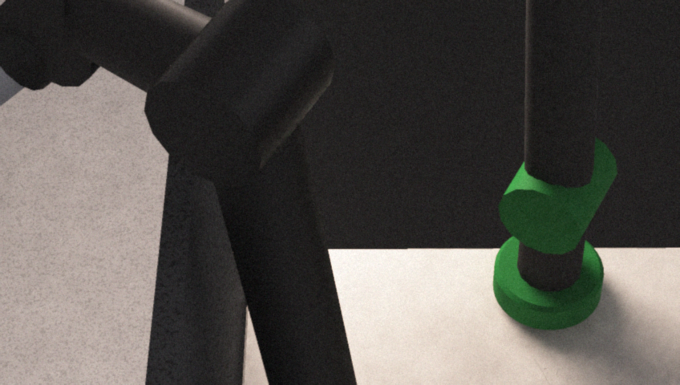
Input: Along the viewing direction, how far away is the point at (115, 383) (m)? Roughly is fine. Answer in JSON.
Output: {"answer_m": 2.5}
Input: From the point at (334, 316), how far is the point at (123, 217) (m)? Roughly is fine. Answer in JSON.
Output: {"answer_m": 1.5}
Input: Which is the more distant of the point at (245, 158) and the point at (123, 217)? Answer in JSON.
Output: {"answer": "point at (123, 217)"}
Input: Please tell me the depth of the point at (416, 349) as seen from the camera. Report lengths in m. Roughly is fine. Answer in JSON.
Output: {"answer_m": 1.6}
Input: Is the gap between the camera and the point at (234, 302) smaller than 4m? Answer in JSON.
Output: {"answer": true}
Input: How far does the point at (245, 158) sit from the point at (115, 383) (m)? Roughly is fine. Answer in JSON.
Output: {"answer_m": 1.5}
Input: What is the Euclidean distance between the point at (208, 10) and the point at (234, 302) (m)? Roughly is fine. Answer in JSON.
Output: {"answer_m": 0.3}
